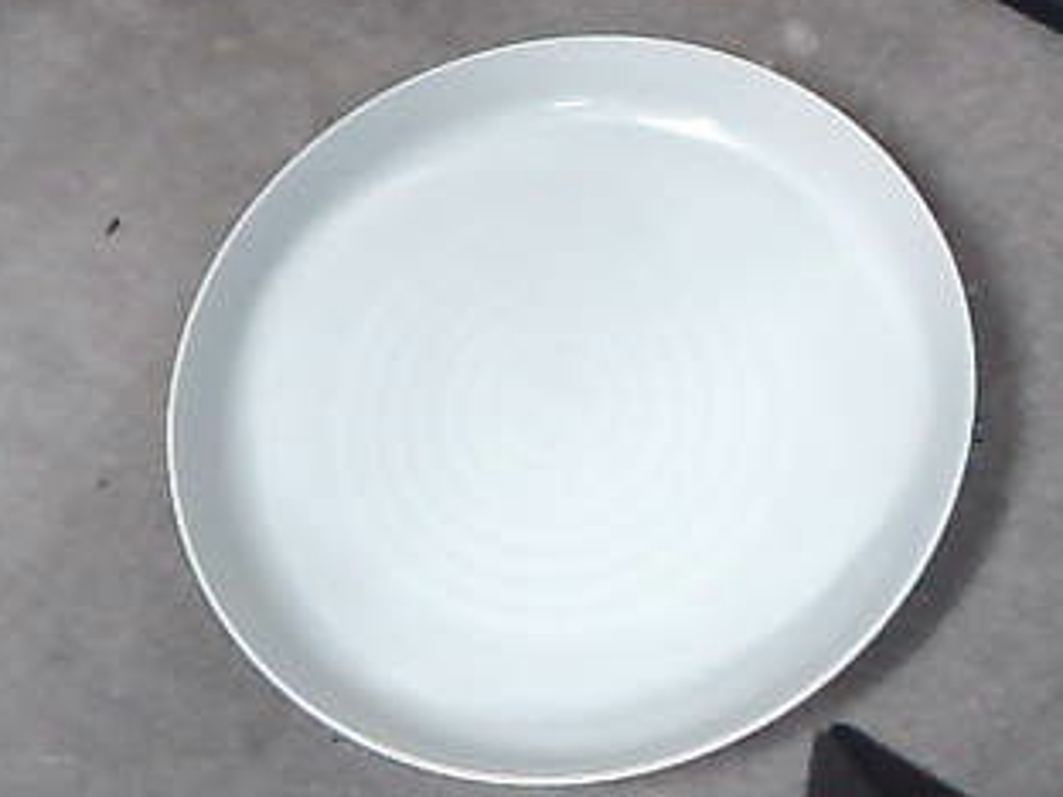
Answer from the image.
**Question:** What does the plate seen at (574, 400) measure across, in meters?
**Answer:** approx. 0.185 meters

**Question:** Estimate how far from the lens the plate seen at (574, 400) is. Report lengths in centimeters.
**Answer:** approx. 36.6 centimeters

